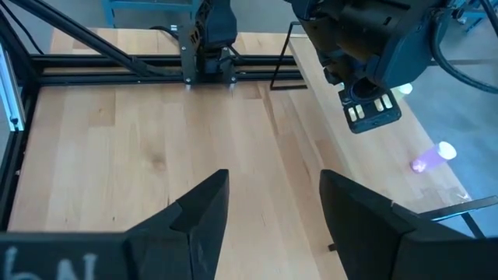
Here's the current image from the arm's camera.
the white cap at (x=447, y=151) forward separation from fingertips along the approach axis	238 millimetres
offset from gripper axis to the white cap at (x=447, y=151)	283 millimetres right, 91 millimetres down
